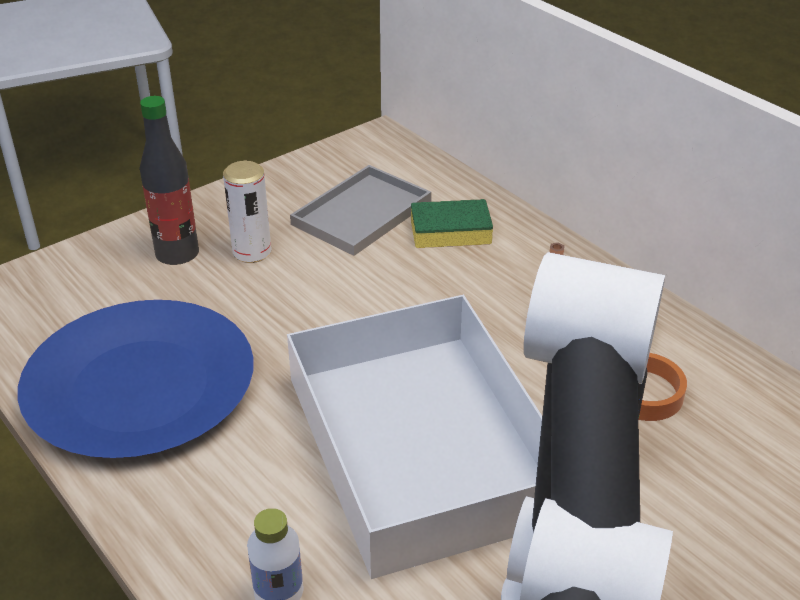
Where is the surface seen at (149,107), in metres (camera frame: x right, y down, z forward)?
(-0.308, -0.237, 1.300)

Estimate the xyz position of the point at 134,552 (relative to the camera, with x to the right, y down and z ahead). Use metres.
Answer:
(-0.266, 0.253, 1.058)

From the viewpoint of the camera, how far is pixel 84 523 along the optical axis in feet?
3.57

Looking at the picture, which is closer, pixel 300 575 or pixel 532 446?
pixel 300 575

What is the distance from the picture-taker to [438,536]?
3.372ft

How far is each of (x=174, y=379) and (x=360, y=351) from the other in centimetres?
22.2

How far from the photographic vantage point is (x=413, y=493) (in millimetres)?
1114

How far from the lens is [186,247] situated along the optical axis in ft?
4.67

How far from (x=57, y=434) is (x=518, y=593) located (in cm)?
53.3

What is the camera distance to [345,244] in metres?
1.45

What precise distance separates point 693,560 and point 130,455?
592mm

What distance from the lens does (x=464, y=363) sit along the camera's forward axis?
1.27m

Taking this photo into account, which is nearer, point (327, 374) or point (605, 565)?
point (605, 565)

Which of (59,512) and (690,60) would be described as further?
(690,60)

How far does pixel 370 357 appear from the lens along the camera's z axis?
1273 mm

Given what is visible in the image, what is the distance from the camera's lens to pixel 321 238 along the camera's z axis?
1475 mm

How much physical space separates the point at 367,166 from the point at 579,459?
38.70 inches
